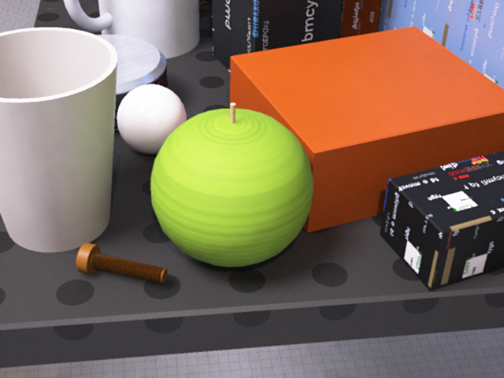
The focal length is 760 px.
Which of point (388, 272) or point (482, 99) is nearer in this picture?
point (388, 272)

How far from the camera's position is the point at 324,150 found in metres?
0.39

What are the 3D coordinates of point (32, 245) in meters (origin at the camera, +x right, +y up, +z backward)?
(-0.115, -0.030, -0.399)

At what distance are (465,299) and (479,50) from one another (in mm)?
171

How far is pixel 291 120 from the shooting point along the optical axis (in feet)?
1.35

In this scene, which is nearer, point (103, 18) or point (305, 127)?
point (305, 127)

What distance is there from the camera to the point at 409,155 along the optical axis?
416mm

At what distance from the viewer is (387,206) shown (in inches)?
15.92

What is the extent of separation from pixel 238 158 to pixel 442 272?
4.66 inches

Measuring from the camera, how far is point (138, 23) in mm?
569

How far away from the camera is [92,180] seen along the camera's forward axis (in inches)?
15.12

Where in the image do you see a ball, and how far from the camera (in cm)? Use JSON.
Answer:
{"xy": [150, 117], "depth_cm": 45.1}

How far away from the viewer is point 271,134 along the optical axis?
1.196 ft

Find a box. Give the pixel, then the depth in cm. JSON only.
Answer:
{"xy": [371, 113], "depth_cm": 42.1}

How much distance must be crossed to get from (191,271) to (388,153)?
0.401 ft

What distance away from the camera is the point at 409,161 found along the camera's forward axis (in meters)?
0.42

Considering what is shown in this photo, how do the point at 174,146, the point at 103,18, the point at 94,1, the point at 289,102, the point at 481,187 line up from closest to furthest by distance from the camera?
the point at 174,146 < the point at 481,187 < the point at 289,102 < the point at 103,18 < the point at 94,1

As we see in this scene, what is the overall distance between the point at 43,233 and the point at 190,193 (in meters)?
0.09

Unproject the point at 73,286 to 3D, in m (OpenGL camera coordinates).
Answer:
(-0.089, -0.049, -0.381)
